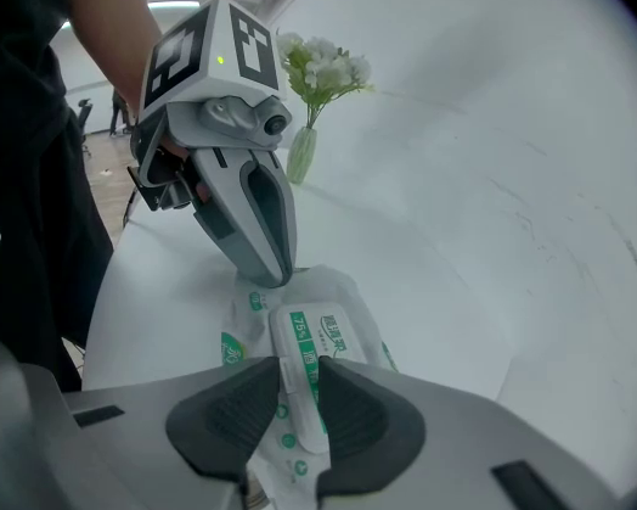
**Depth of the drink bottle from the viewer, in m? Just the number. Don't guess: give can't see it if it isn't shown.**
can't see it

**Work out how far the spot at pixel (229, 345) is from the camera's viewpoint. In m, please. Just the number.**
0.110

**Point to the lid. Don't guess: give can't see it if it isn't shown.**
(319, 336)

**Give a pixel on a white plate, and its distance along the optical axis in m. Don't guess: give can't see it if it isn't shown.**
can't see it

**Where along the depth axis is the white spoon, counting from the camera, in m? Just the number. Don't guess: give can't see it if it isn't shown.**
can't see it

